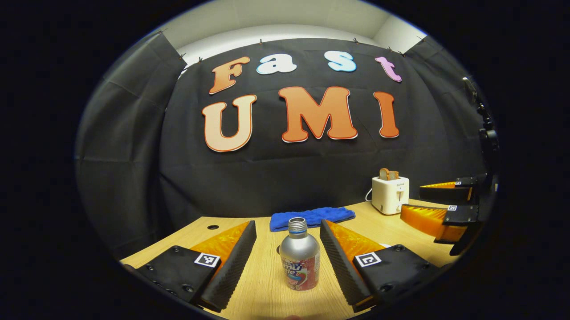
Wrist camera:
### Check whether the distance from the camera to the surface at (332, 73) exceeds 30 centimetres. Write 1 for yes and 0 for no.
1

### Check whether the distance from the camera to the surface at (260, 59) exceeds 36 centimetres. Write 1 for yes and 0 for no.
1

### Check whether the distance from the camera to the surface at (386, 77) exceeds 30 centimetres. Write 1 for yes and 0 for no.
1

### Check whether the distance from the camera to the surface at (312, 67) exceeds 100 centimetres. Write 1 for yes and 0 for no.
0

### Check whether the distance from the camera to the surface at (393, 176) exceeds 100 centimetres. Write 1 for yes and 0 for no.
0

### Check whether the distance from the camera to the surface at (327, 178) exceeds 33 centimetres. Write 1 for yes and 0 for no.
1

